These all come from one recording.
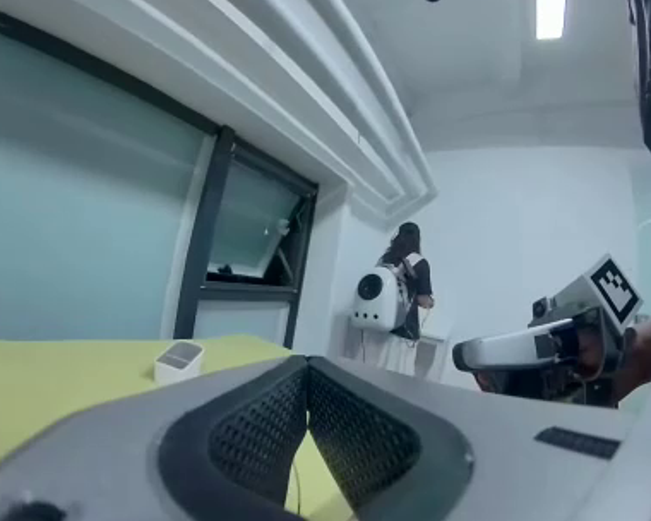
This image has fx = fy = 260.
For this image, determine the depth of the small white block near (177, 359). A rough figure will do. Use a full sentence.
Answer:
The camera is separated from the small white block near (177, 359) by 0.6 metres.
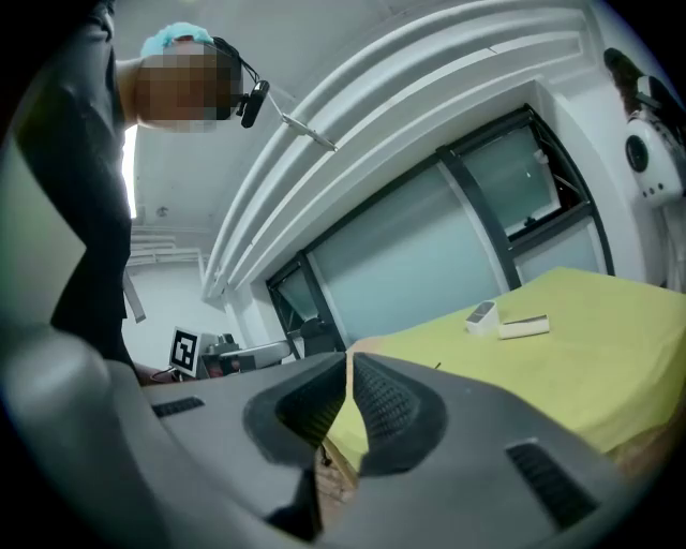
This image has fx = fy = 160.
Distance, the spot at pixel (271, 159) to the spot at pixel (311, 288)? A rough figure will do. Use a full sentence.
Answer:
The estimated distance from the spot at pixel (311, 288) to the spot at pixel (271, 159) is 1.3 metres.
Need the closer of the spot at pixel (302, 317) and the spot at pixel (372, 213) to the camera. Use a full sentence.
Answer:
The spot at pixel (302, 317) and the spot at pixel (372, 213) differ in depth, and the closer of them is the spot at pixel (372, 213).
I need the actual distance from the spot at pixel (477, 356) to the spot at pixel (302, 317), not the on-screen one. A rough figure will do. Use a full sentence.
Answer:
The segment joining the spot at pixel (477, 356) and the spot at pixel (302, 317) has a length of 2.3 metres.
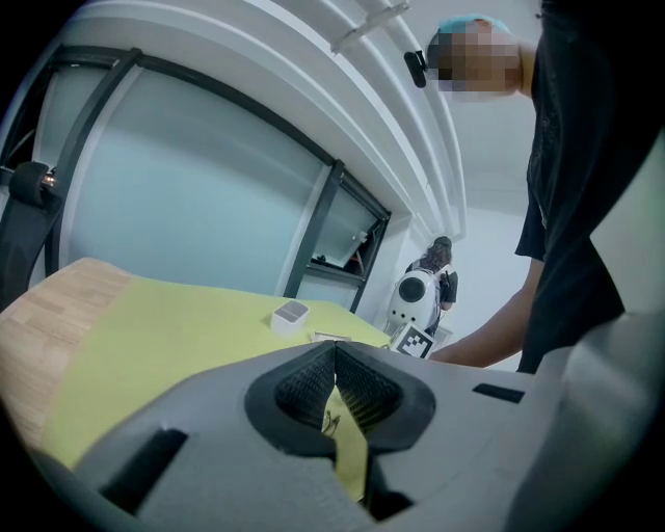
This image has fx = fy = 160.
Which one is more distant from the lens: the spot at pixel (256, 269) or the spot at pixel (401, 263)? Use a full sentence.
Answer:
Of the spot at pixel (256, 269) and the spot at pixel (401, 263), the more distant from the viewpoint is the spot at pixel (401, 263).
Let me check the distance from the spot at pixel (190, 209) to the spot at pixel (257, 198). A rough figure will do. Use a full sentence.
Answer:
Measured point to point, the spot at pixel (190, 209) and the spot at pixel (257, 198) are 0.4 metres apart.
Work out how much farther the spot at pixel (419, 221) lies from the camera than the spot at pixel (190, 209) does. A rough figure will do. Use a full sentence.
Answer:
Compared with the spot at pixel (190, 209), the spot at pixel (419, 221) is farther from the lens by 1.1 metres.
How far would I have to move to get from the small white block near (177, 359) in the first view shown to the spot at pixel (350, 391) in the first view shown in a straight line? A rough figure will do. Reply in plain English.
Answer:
Straight-line distance, the small white block near (177, 359) in the first view shown to the spot at pixel (350, 391) in the first view shown: 0.7 metres.
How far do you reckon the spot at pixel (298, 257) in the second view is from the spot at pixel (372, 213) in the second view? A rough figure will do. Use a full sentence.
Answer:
The direct distance between the spot at pixel (298, 257) in the second view and the spot at pixel (372, 213) in the second view works out to 1.0 metres.
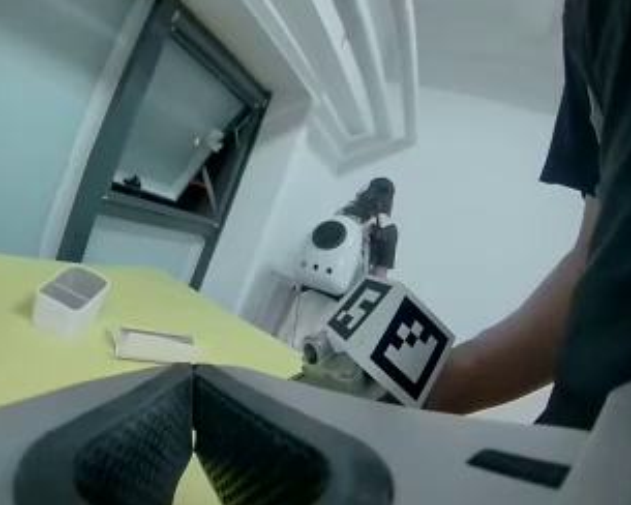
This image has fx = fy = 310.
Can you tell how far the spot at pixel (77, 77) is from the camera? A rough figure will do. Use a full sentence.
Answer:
The camera sees the spot at pixel (77, 77) at a depth of 0.7 metres.
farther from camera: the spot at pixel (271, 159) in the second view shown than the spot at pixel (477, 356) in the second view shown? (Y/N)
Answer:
Y
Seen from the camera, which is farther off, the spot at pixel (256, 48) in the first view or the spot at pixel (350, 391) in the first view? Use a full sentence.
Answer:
Comparing the spot at pixel (350, 391) in the first view and the spot at pixel (256, 48) in the first view, the more distant object is the spot at pixel (256, 48) in the first view.
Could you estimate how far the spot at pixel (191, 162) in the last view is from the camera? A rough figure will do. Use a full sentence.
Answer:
From the look of it, the spot at pixel (191, 162) in the last view is 1.7 metres from the camera.
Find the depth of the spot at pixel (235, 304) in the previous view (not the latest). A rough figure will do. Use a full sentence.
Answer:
The scene depth at the spot at pixel (235, 304) in the previous view (not the latest) is 0.5 metres.
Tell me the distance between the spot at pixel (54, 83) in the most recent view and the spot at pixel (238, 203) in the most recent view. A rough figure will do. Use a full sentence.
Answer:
The real-world distance between the spot at pixel (54, 83) in the most recent view and the spot at pixel (238, 203) in the most recent view is approximately 1.2 metres.
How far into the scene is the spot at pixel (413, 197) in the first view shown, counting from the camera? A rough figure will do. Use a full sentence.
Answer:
From the look of it, the spot at pixel (413, 197) in the first view shown is 2.5 metres from the camera.
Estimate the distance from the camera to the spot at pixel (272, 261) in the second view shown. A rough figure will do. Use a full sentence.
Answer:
The spot at pixel (272, 261) in the second view shown has a depth from the camera of 1.8 metres.
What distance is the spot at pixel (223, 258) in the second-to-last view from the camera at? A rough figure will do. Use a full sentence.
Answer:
The spot at pixel (223, 258) in the second-to-last view sits 0.9 metres from the camera.
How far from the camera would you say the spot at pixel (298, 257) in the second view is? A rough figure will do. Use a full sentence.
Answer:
Looking through the camera, the spot at pixel (298, 257) in the second view is about 1.8 metres away.
